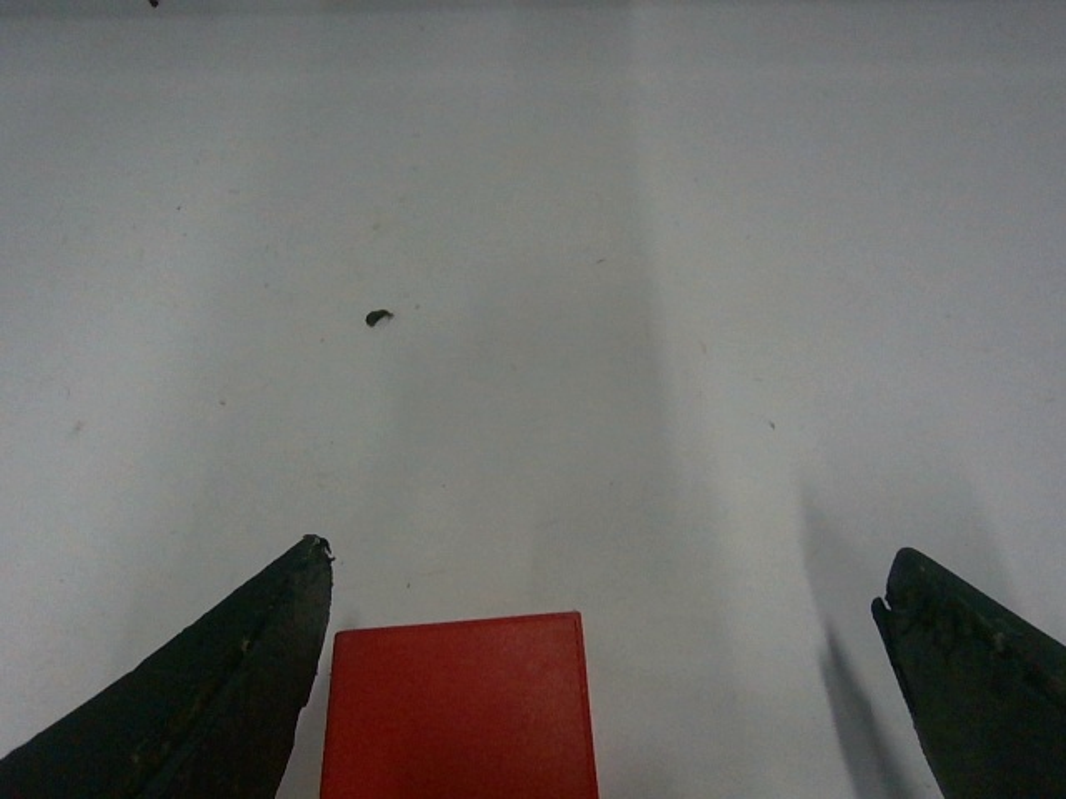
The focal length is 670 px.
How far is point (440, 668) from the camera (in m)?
0.088
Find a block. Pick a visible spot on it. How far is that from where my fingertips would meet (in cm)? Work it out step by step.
Where the fingertips would meet: pixel (605, 566), depth ≈ 10.1 cm
Block: pixel (458, 708), depth ≈ 8.6 cm
Ahead = object depth - fingertip depth = 8.6 - 10.1 = -1.5 cm
Right of the fingertips ≈ -2.0 cm
Down from the fingertips ≈ 1.5 cm
Straight-line distance = sqrt(ahead^2 + right^2 + down^2) = sqrt((-1.5)^2 + (-2.0)^2 + 1.5^2) = 2.9 cm
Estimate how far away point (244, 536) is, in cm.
13.6
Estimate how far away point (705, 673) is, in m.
0.119
